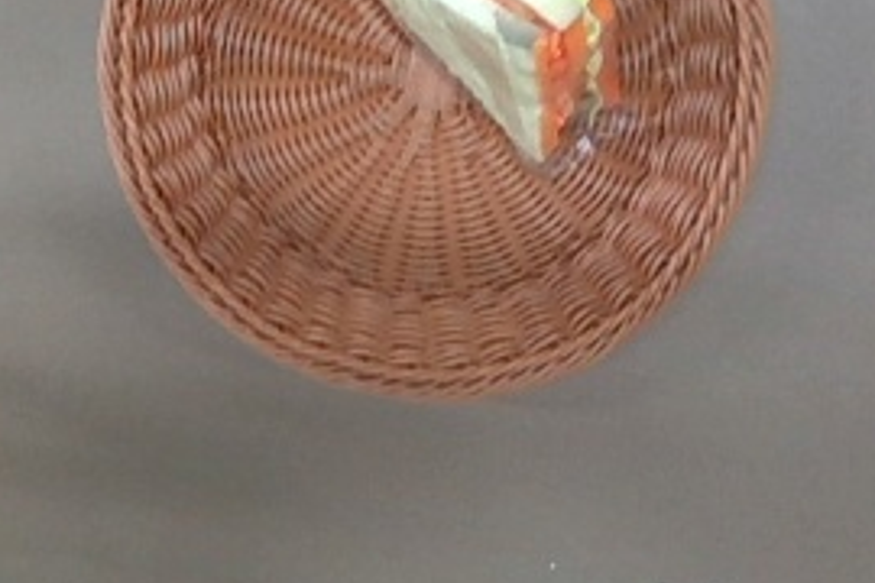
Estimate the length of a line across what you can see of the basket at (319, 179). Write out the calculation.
Physical span ≈ 29.1 cm
Opposite edges: (102, 61), (769, 61)
Apparent span = 769 - 102 = 667 px
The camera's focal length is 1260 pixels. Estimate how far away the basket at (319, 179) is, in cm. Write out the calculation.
Depth = focal length * physical span / apparent span = 1260 * 29.1 / 667 = 55.0 cm
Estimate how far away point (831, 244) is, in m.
0.600
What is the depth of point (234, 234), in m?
0.595
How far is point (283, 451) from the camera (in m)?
0.647
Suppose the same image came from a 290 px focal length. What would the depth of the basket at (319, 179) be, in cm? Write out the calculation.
Depth = focal length * physical span / apparent span = 290 * 29.1 / 667 = 12.7 cm
